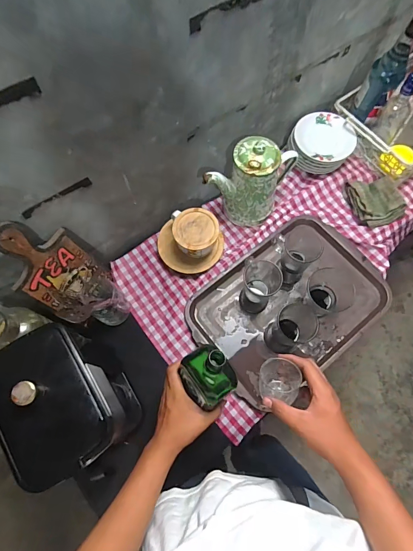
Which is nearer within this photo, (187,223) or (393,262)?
(187,223)

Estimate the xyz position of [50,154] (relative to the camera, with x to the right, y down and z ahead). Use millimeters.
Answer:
(-233, -180, 469)

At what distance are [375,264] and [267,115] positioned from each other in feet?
1.426

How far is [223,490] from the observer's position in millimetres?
461

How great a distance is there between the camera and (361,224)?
0.763 metres

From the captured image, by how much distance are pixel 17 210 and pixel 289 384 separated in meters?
0.515

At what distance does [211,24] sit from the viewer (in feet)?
1.511

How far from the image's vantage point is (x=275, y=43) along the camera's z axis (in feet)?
1.865

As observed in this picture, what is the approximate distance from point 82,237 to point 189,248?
0.738 ft

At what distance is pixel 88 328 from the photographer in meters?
0.724

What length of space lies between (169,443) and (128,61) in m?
0.560

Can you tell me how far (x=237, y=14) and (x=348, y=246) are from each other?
1.736 feet

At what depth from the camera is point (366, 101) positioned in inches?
30.00

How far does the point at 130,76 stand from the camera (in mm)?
455

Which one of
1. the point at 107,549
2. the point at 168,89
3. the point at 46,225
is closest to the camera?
the point at 107,549

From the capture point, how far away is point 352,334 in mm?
700

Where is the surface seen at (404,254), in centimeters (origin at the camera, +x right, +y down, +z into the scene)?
(100.7, -10.9, 159.9)

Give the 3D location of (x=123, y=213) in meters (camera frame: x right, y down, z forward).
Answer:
(-0.183, -0.137, 0.694)

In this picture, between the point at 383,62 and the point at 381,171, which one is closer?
the point at 383,62

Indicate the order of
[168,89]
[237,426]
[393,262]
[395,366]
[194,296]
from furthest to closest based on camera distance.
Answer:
[393,262], [395,366], [194,296], [237,426], [168,89]

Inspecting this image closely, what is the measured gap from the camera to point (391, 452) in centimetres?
127.0

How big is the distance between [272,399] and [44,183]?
1.561 ft
